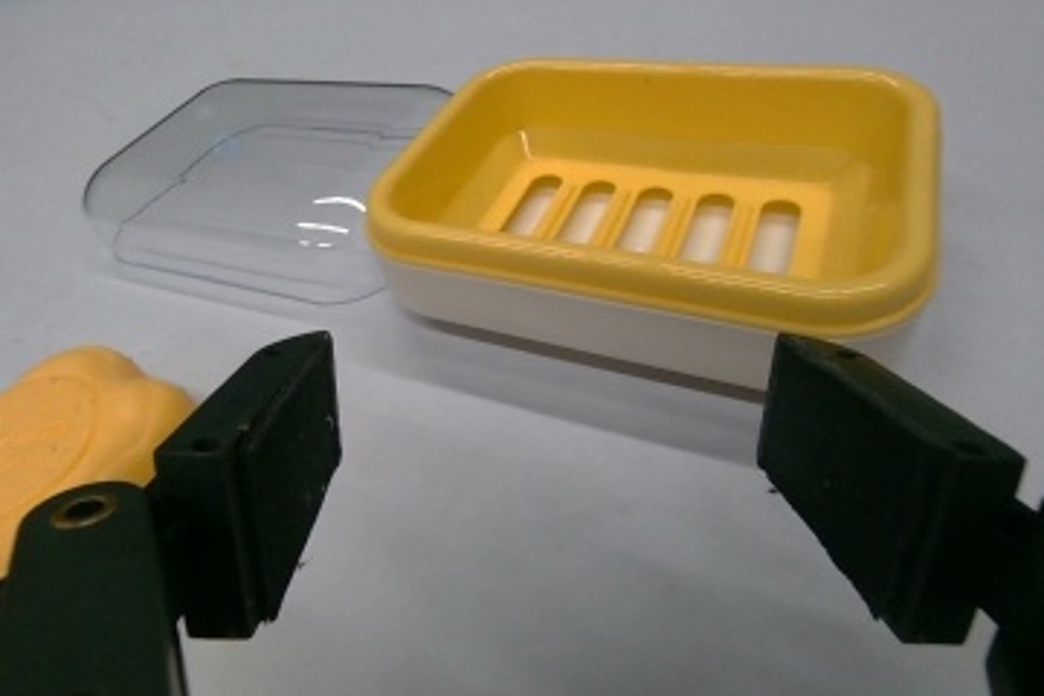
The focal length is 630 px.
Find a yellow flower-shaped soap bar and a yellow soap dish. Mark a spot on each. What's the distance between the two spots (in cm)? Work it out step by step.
Yellow flower-shaped soap bar: pixel (71, 430), depth ≈ 12.7 cm
Yellow soap dish: pixel (648, 213), depth ≈ 18.5 cm
Offset across the image ≈ 14.2 cm
Depth offset = 18.5 − 12.7 = 5.8 cm
Straight-line distance = √(offset across the image² + depth offset²) = √(14.2² + 5.8²) = 15.3 cm
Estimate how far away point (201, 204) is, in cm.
24.7
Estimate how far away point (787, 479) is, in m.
0.091
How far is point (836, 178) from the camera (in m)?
0.171
